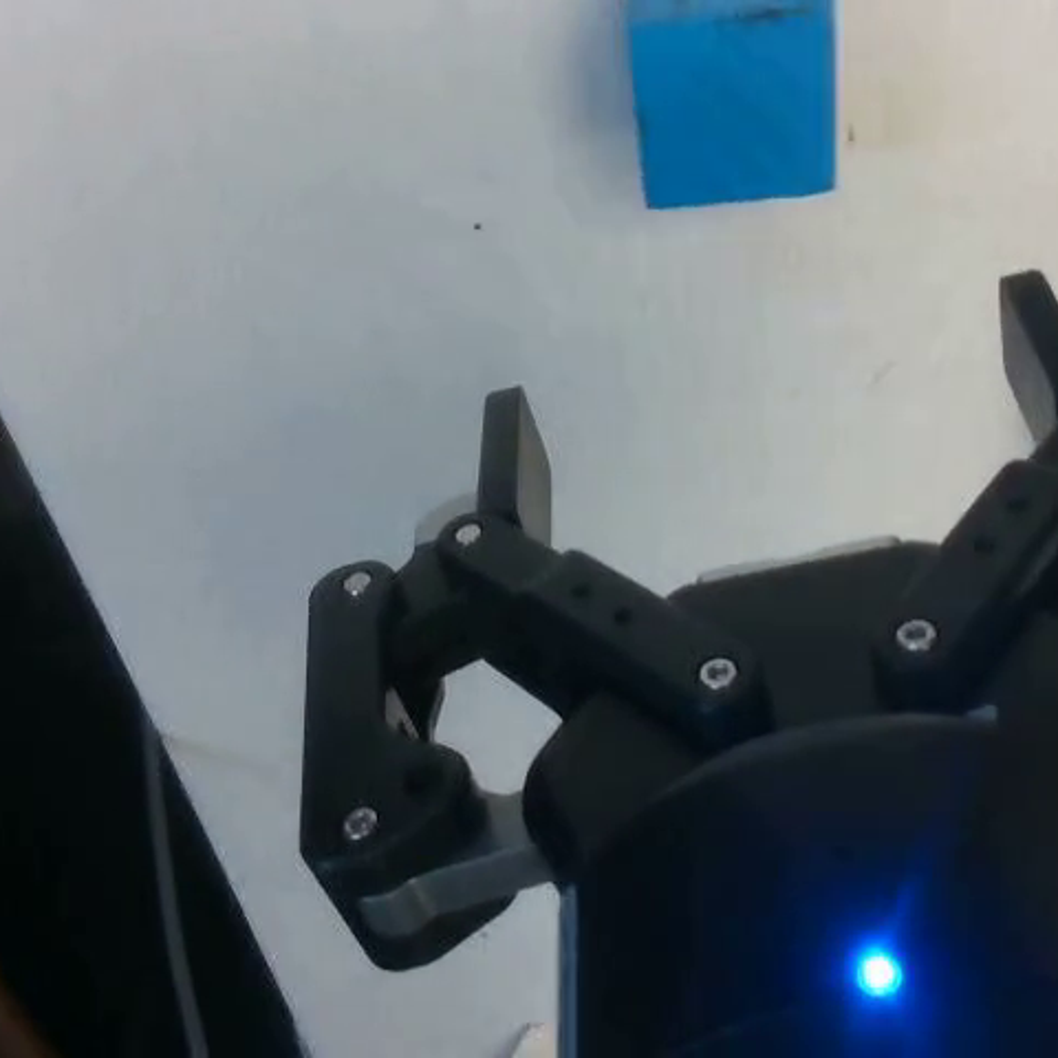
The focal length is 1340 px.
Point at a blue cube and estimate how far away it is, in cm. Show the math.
Location: (732, 76)
Edge pixels: (635, 104), (833, 99)
Apparent size = sqrt((833 - 635)**2 + (104 - 99)**2) = 198 px
True size ~ 4.8 cm
Depth = focal length * true size / apparent size = 1340 * 4.8 / 198 = 32.5 cm
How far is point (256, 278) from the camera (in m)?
0.430
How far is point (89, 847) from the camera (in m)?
1.192
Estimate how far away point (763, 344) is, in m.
0.433
